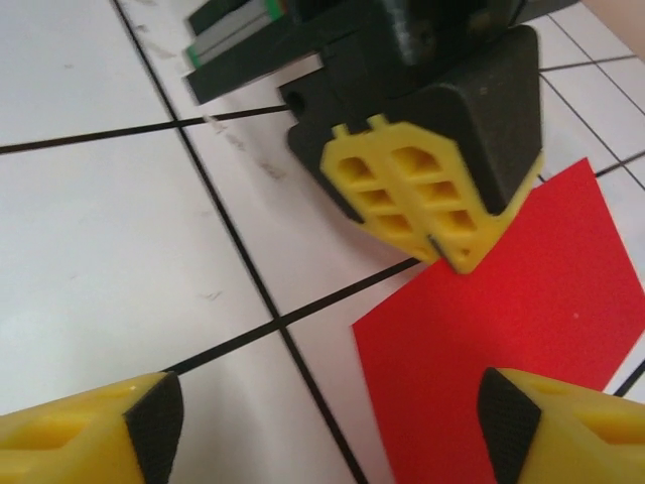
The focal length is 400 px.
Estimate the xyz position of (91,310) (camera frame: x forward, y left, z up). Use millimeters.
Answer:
(128, 75, -21)

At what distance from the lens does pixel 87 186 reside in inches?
5.82

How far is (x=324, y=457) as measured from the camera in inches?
5.15

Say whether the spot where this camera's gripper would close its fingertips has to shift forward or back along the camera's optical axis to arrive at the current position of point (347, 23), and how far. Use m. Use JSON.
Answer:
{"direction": "back", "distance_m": 0.018}

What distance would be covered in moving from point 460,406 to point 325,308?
2.34 inches

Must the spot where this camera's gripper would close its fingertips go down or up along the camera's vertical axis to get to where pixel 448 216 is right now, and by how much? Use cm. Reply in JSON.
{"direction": "up", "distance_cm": 4.3}

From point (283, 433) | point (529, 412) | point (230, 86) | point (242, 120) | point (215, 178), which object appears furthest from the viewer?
point (242, 120)

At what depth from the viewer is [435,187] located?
0.342ft

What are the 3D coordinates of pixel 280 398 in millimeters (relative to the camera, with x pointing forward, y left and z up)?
(135, 14, -52)

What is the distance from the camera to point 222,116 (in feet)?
0.612

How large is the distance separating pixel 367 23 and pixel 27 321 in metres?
0.127

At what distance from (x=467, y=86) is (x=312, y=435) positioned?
11.4 centimetres

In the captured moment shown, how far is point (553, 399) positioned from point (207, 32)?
0.372ft

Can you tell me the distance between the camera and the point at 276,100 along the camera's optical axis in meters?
0.204

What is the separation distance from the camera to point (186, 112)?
0.593ft

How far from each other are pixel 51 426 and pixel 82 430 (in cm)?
1.0

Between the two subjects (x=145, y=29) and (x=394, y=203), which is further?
(x=145, y=29)

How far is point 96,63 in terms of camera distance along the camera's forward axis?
0.177 meters

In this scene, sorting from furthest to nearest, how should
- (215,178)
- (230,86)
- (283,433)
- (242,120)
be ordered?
(242,120) → (215,178) → (283,433) → (230,86)

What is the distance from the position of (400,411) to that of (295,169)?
0.368ft

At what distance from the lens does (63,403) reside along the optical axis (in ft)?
0.246

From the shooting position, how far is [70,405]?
0.074 meters

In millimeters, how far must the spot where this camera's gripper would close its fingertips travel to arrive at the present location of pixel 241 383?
51

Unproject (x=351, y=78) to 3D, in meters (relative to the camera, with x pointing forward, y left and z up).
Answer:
(0.083, -0.006, 0.035)

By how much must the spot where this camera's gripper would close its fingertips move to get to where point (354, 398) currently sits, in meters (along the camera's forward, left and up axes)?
(0.051, -0.010, -0.021)

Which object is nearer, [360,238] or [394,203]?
[394,203]

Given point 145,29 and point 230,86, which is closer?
point 230,86
